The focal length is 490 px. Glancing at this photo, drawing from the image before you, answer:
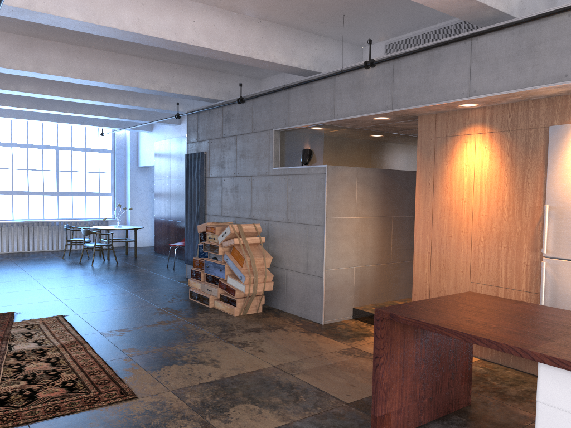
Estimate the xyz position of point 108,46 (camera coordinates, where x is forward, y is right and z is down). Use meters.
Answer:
(7.62, -3.06, -2.75)

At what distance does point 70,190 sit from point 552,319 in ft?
46.9

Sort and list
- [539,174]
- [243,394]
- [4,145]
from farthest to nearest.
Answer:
1. [4,145]
2. [539,174]
3. [243,394]

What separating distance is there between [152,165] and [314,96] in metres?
8.85

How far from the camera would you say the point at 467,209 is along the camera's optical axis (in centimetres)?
542

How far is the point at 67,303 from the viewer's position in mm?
7610

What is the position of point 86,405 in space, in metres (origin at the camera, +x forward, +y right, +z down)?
(4.00, -1.78, 1.47)

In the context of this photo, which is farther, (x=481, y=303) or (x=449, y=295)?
(x=449, y=295)

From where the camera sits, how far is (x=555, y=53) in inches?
163

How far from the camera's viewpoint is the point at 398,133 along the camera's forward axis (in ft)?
25.0

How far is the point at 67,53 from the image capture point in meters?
7.52

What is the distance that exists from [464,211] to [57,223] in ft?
41.4

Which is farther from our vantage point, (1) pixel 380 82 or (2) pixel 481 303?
(1) pixel 380 82

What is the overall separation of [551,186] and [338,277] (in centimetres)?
303

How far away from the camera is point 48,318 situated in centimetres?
660

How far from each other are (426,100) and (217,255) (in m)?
3.94

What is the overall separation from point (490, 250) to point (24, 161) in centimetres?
1322

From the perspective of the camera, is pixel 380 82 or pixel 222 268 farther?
pixel 222 268

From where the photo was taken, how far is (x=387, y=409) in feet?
11.6

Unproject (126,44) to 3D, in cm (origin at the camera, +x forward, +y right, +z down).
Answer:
(748, -273, -274)

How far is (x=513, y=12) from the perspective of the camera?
4.66 meters

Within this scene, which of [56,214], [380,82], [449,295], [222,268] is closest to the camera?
[449,295]

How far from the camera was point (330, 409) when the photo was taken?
404 centimetres
